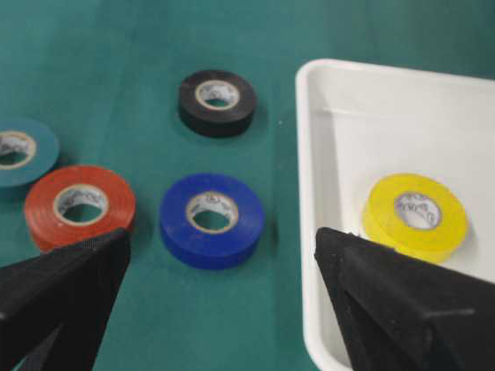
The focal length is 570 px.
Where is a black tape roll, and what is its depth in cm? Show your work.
Location: (217, 99)
Edge pixels: (179, 103), (255, 103)
Span in the image = 255 − 179 = 76 px
Physical span ≈ 6.3 cm
Depth = focal length × physical span / span in the image = 570 × 6.3 / 76 = 47.2 cm
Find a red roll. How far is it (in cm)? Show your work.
Location: (70, 186)
Edge pixels: (26, 216), (130, 190)
Span in the image = √((130 − 26)² + (216 − 190)²) = 107 px
Physical span ≈ 7.2 cm
Depth = focal length × physical span / span in the image = 570 × 7.2 / 107 = 38.4 cm
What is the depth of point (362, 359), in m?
0.122
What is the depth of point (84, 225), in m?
0.382
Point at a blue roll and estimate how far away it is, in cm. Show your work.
Location: (204, 248)
Edge pixels: (160, 221), (263, 221)
Span in the image = 263 − 160 = 103 px
Physical span ≈ 7.1 cm
Depth = focal length × physical span / span in the image = 570 × 7.1 / 103 = 39.3 cm
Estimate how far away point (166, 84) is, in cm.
50.4
